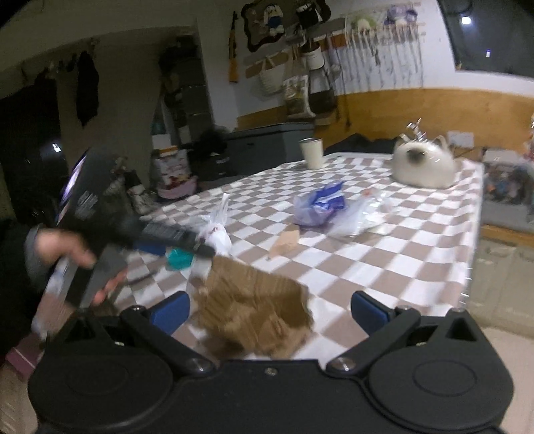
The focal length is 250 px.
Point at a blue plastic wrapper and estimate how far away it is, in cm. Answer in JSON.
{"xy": [314, 208], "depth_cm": 37.1}
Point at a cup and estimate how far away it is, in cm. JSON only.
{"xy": [312, 147], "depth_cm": 78.9}
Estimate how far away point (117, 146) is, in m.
1.99
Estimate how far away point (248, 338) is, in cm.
18.9
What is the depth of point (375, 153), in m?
1.27
